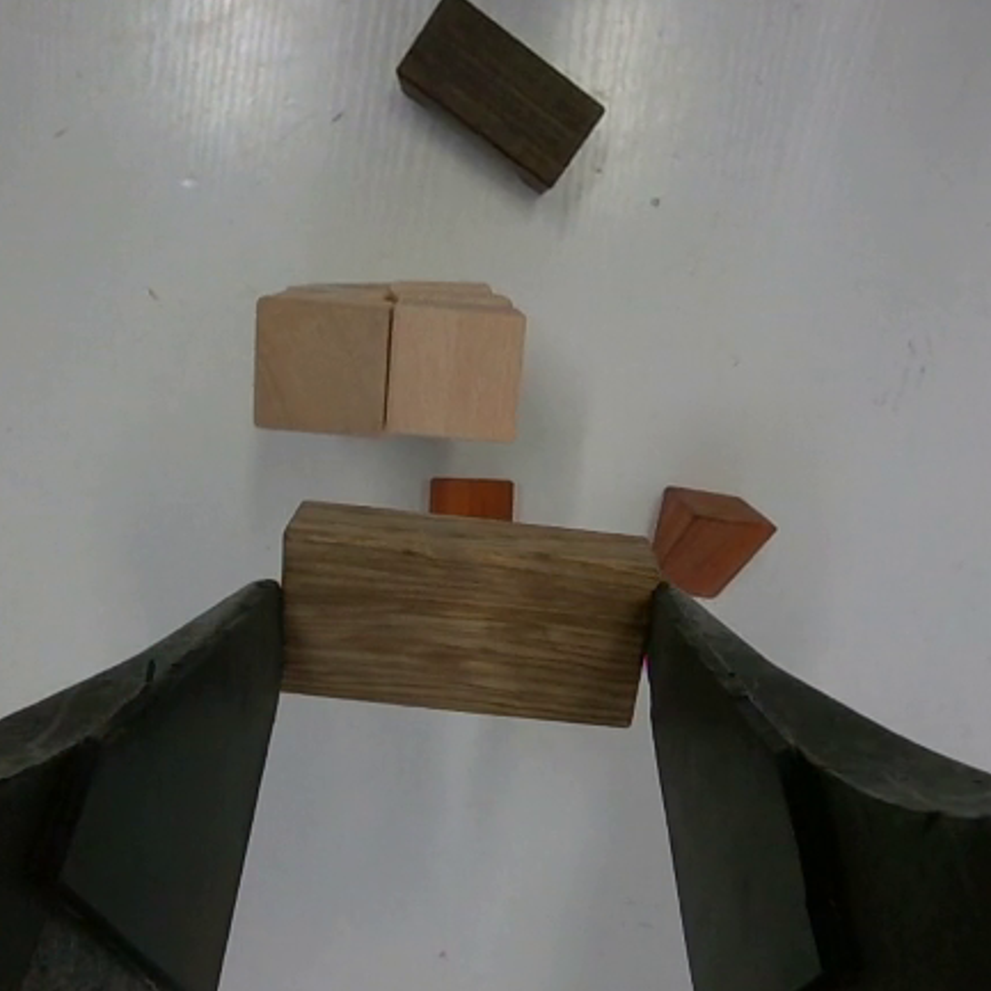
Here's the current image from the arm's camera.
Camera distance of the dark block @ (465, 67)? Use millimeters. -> 274
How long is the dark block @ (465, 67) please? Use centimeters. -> 5.9
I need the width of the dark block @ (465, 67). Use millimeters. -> 30
